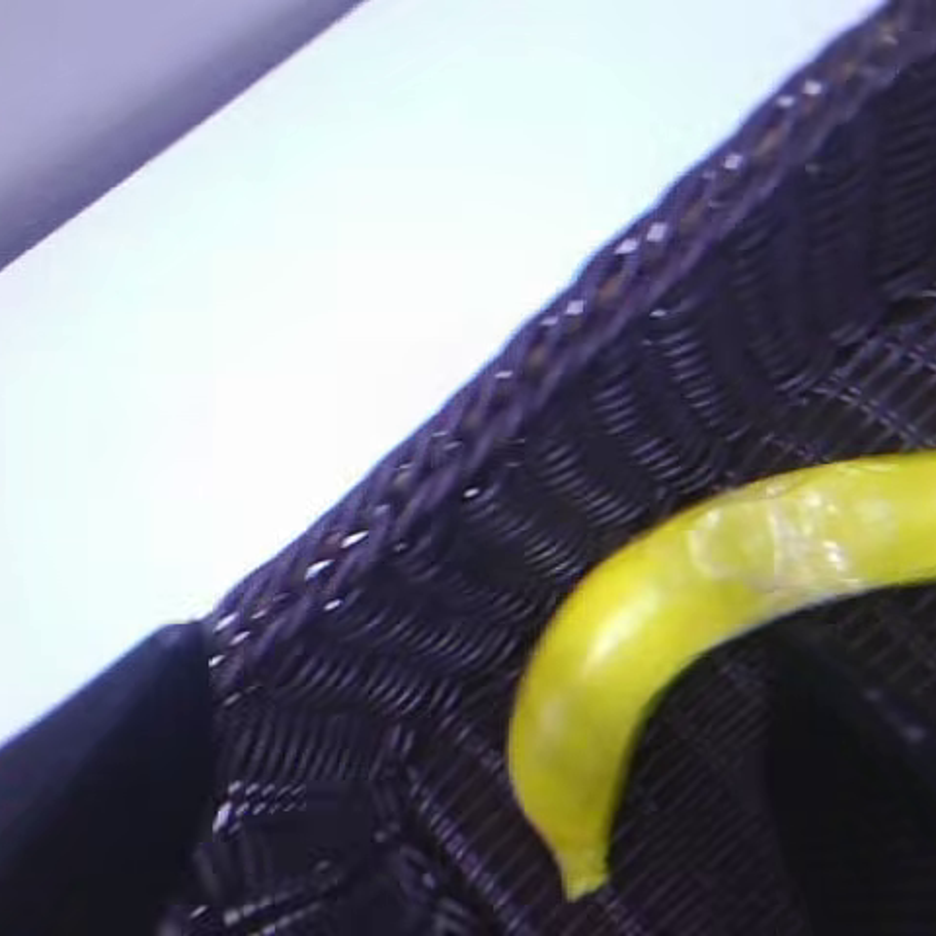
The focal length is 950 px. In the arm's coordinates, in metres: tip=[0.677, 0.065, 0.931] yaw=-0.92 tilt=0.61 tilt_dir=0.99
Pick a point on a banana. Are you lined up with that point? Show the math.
Banana: at (646, 623)
Going straight down, the gripper lands at: (590, 673)
Error right in the picture ≈ 0.014 m
Error up in the picture ≈ 0.012 m
Picture right, in the arm's axes = (cos(yaw), sin(yaw)) = (cos(-0.92), sin(-0.92)) = (0.606, -0.796)
Picture up, in the arm's axes = (-sin(yaw), cos(yaw)) = (0.796, 0.606)
Move = error right × picture right + error up × picture up = 0.014 × (0.606, -0.796) + 0.012 × (0.796, 0.606) = (0.018, -0.004) m
Target = tip + move = (0.677, 0.065) + (0.018, -0.004) = (0.695, 0.061) m
Length of the move = √(0.018² + (-0.004)²) = 0.018 m
Lined up (within 0.02 m)? 0.018 < 0.02, so yes
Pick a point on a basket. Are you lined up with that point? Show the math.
Basket: at (858, 283)
Going straight down, the gripper lands at: (590, 673)
Error right in the picture ≈ 0.073 m
Error up in the picture ≈ 0.104 m
Picture right, in the arm's axes = (cos(yaw), sin(yaw)) = (cos(-0.92), sin(-0.92)) = (0.606, -0.796)
Picture up, in the arm's axes = (-sin(yaw), cos(yaw)) = (0.796, 0.606)
Move = error right × picture right + error up × picture up = 0.073 × (0.606, -0.796) + 0.104 × (0.796, 0.606) = (0.127, 0.005) m
Target = tip + move = (0.677, 0.065) + (0.127, 0.005) = (0.804, 0.070) m
Length of the move = √(0.127² + 0.005²) = 0.127 m
Lined up (within 0.02 m)? 0.127 ≥ 0.02, so no
